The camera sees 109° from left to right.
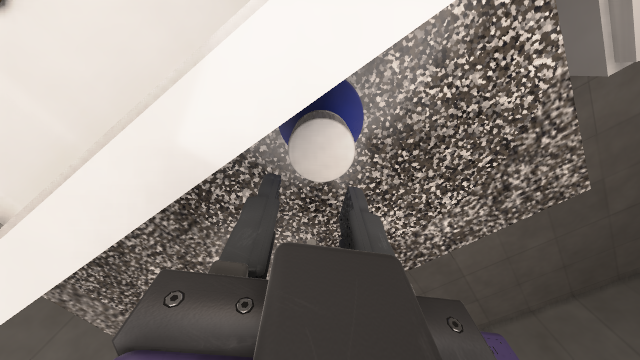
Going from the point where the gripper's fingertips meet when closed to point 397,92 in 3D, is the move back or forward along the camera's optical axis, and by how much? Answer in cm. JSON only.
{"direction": "forward", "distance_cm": 10.8}

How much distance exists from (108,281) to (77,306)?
0.103 meters

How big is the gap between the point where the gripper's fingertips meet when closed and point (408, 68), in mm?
196

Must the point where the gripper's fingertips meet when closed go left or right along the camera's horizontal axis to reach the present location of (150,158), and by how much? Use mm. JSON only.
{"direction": "left", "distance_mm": 41}

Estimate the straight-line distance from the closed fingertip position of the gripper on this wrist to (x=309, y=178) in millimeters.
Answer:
46

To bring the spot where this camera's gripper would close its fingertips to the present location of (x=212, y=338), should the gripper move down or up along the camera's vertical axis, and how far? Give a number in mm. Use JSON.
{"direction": "down", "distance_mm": 24}

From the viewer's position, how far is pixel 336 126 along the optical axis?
0.102m

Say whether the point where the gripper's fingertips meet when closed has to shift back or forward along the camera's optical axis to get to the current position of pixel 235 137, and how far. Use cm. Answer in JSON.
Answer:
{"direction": "back", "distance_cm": 9.6}

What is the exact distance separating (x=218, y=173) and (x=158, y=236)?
15.3 cm

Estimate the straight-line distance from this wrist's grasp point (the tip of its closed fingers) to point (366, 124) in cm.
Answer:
16.0

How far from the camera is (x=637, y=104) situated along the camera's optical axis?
3.644 feet

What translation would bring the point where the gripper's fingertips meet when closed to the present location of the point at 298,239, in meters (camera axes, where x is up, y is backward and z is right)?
(-0.080, -0.199, -0.027)

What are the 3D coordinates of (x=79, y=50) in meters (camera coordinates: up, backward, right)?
(0.124, -0.220, -0.229)

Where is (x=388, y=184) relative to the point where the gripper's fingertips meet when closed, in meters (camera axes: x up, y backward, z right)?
(0.006, -0.158, 0.100)

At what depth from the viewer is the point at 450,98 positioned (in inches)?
10.56

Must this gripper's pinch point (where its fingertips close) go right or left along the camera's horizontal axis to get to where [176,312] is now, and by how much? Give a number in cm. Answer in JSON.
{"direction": "left", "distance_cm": 2.9}

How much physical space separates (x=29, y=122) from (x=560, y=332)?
8.640 feet

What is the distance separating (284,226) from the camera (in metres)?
0.346

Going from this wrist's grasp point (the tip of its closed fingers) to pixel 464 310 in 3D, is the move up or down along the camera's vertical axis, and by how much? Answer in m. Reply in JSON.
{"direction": "down", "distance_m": 0.029}

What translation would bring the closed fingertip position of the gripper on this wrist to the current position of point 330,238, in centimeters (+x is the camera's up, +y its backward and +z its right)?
(-7.8, -19.8, 2.2)
